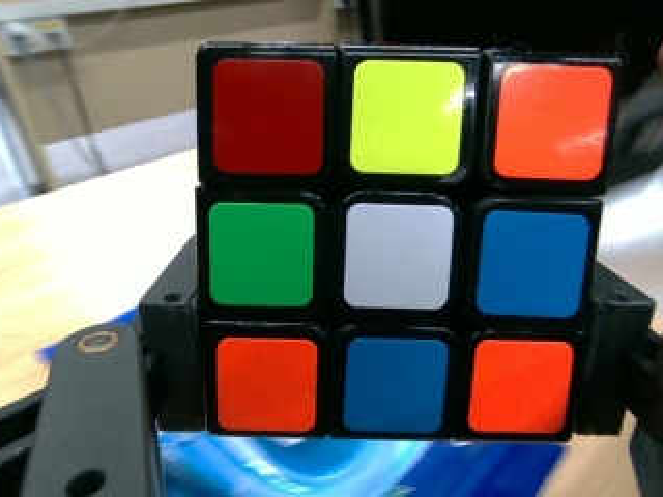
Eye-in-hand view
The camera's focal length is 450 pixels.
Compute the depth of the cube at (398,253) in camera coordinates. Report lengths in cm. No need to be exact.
Approximately 7 centimetres

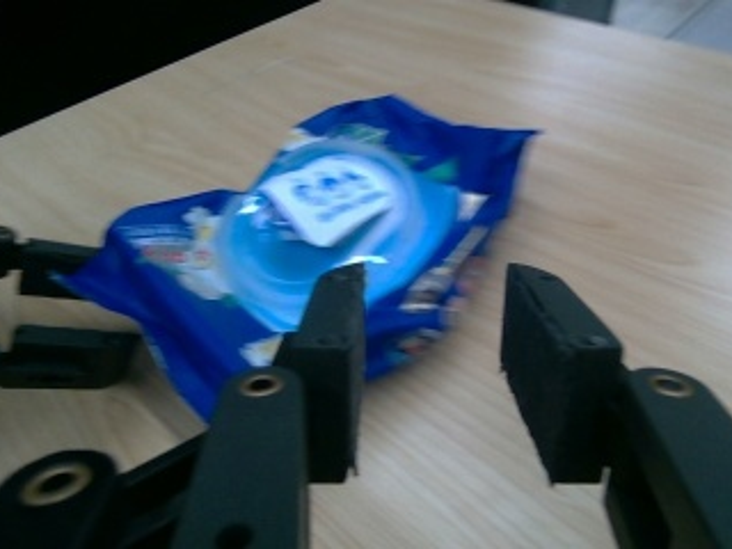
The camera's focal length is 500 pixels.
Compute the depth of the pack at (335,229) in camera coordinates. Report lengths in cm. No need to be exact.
Approximately 21 centimetres

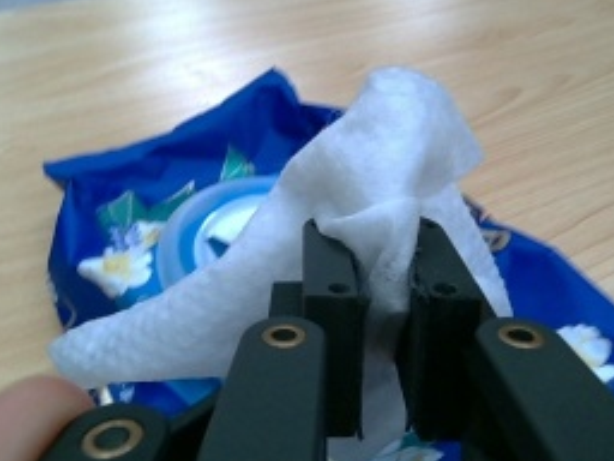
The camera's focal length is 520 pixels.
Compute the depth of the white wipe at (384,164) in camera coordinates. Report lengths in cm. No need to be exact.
Approximately 10 centimetres

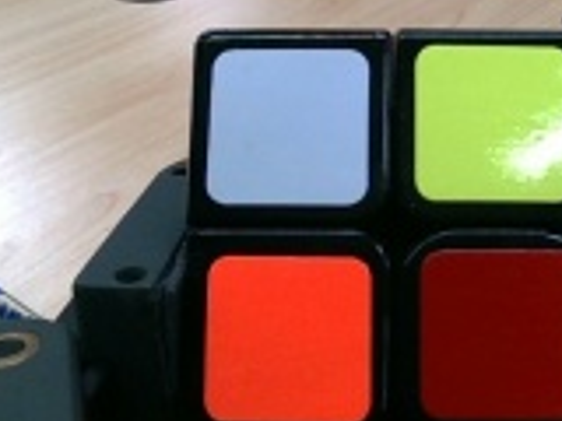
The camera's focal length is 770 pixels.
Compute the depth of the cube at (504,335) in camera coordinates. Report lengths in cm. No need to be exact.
Approximately 7 centimetres

